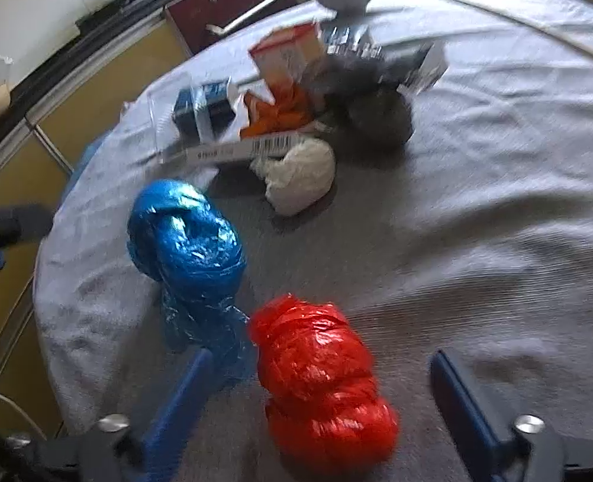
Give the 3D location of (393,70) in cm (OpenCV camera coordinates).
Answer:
(6.5, -11.9, 22.7)

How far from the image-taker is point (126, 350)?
0.227 meters

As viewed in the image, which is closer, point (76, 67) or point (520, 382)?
point (520, 382)

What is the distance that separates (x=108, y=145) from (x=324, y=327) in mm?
512

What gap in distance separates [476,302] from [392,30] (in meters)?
0.402

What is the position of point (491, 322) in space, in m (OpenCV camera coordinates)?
(0.092, 0.038, 0.152)

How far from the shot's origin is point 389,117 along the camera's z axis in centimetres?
23.0

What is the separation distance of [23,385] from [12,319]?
5.29 inches

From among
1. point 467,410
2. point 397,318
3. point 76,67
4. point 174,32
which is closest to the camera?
point 467,410

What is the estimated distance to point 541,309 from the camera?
144mm

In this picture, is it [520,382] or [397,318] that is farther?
[397,318]

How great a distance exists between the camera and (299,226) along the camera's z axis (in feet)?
0.785

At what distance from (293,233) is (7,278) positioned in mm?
607

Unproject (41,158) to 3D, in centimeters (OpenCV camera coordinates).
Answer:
(-48.0, -15.6, 55.0)

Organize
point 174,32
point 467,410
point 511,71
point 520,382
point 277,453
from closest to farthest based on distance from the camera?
point 467,410 → point 520,382 → point 277,453 → point 511,71 → point 174,32

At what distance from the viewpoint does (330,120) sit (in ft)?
0.911

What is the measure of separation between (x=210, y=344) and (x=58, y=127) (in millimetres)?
631

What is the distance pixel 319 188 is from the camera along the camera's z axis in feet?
0.765

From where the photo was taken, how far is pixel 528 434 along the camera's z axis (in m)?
0.060

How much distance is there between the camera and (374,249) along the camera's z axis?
0.205 metres

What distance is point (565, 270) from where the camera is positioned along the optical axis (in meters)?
0.148

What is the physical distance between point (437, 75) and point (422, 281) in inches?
6.23

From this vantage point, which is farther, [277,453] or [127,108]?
[127,108]
